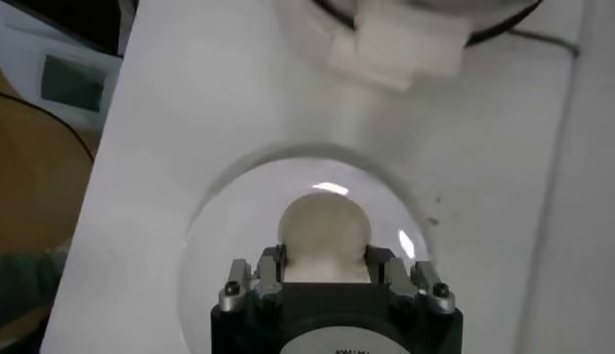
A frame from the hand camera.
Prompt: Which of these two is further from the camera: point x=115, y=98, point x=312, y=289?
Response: Point x=115, y=98 is the more distant one.

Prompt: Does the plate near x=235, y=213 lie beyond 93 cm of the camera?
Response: no

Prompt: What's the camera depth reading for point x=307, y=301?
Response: Roughly 14.9 cm.

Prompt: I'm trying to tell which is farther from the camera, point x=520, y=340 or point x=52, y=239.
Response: I think point x=52, y=239.

